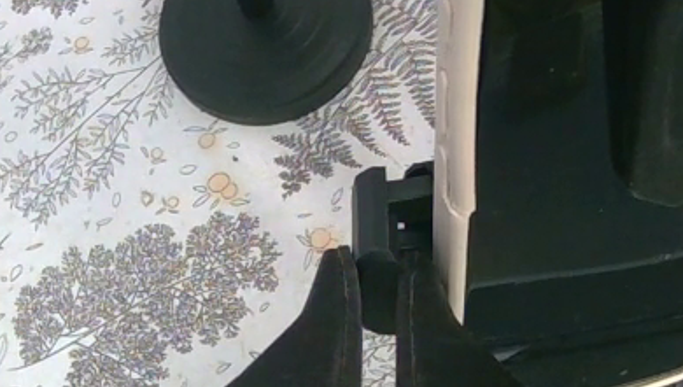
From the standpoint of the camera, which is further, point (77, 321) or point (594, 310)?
point (77, 321)

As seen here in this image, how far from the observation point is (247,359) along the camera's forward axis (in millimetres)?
348

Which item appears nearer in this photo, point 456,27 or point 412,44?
point 456,27

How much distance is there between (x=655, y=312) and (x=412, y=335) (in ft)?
0.25

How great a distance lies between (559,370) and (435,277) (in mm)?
51

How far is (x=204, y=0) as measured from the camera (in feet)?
1.28

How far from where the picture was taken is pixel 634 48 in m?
0.10

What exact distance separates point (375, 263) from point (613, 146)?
0.05 m

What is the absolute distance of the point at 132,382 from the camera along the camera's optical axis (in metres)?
0.35

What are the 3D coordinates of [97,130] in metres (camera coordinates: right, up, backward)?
(-0.125, 0.033, -0.398)

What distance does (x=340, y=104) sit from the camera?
0.38 meters

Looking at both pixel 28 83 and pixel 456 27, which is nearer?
pixel 456 27

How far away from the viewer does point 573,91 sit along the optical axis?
0.11 metres

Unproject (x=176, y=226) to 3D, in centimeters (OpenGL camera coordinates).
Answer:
(-8.0, -1.6, -37.4)

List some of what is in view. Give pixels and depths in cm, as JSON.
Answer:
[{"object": "beige case", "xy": [554, 140], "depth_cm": 11.5}]

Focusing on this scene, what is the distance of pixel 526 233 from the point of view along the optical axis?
5.09 inches

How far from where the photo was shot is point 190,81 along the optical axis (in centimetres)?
38.4

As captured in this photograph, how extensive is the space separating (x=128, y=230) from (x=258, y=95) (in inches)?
3.61
